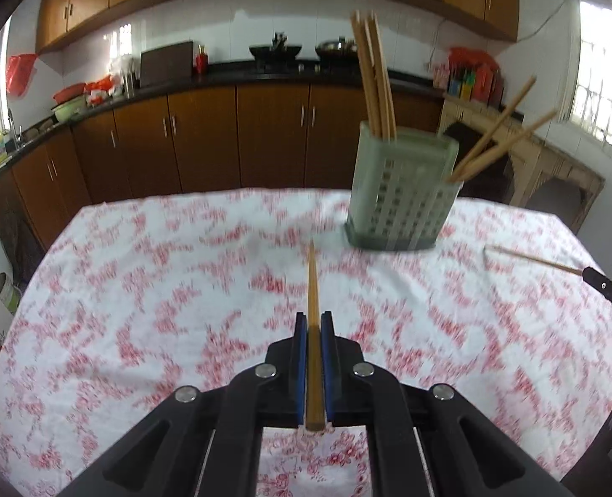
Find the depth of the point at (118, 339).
0.198m
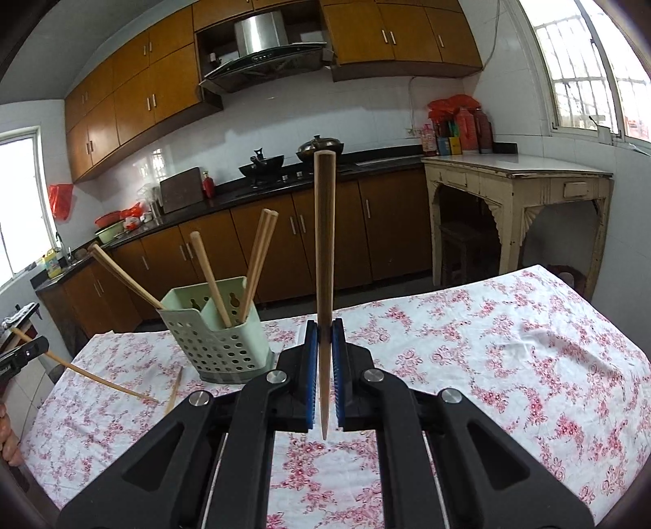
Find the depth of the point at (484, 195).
0.734m
